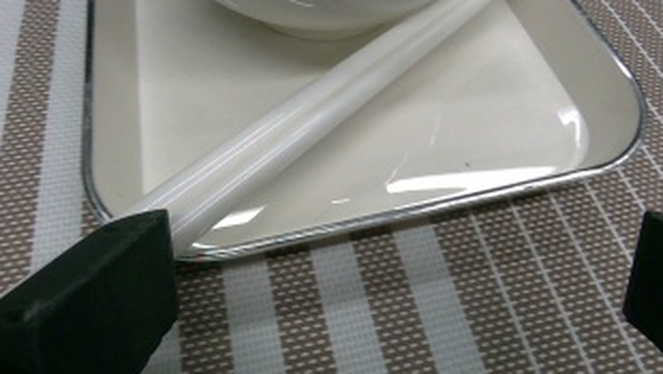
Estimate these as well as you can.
Please determine whether the striped mat seen at (503, 291) is closer to the camera than the square plate seen at (591, 75).
Yes.

Tell me by how much pixel (450, 219) is farther from the camera than pixel (75, 278).
6.5 cm.

Relative to the camera, is pixel (415, 7) nearer than pixel (137, 343)?
No.

How long would a straight line from the long white spoon handle seen at (334, 99) to pixel (383, 95) be?
2.8 cm.

Estimate the distance between the camera and the long white spoon handle seen at (334, 99).
12.6 cm.

does pixel (48, 157) sit closer to the lens than pixel (170, 22) does
Yes.

Can you tell how far pixel (383, 95) is from the camera?
14.9 cm.

